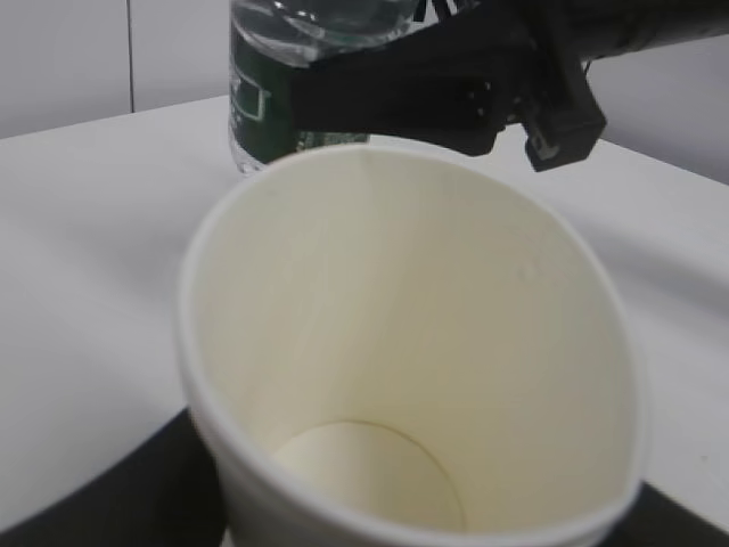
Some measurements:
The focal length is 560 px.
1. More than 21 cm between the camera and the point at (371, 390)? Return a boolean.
false
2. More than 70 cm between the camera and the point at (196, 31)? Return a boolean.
false
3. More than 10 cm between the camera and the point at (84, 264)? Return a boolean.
true
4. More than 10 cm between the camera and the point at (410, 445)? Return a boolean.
true
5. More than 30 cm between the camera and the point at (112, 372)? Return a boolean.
false
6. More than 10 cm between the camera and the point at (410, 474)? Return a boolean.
true
